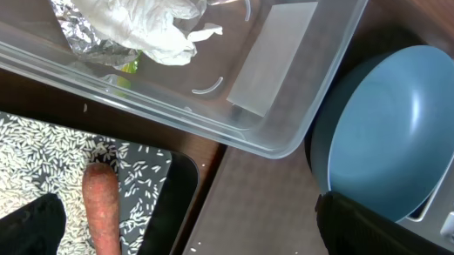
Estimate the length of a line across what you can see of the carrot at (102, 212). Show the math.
Real size ~ 2.4 cm
Edge pixels: (86, 214), (118, 212)
Apparent size = sqrt((118 - 86)**2 + (214 - 212)**2) = 32 px
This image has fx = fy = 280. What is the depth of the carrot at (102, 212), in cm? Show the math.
Distance = focal length * real size / apparent size = 280 * 2.4 / 32 = 21.0 cm
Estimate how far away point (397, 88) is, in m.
0.333
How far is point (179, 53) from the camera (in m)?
0.190
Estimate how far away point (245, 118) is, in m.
0.216
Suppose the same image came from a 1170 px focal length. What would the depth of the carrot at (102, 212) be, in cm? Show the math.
Distance = focal length * real size / apparent size = 1170 * 2.4 / 32 = 87.8 cm
